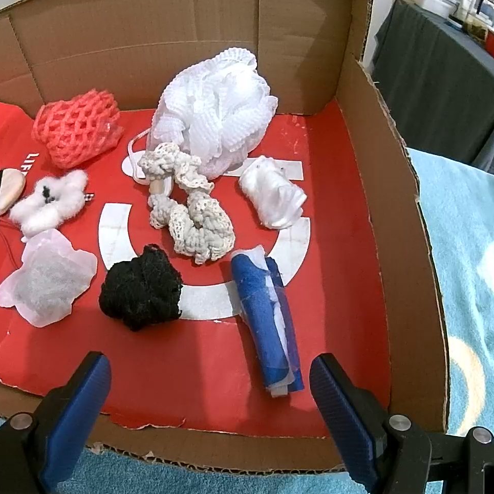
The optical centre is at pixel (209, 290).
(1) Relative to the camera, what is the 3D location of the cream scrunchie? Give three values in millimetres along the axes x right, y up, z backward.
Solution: (-6, 30, -170)
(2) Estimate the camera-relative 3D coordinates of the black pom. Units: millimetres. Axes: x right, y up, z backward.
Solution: (-31, -9, -145)
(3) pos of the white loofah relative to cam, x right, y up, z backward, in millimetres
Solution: (5, 100, -174)
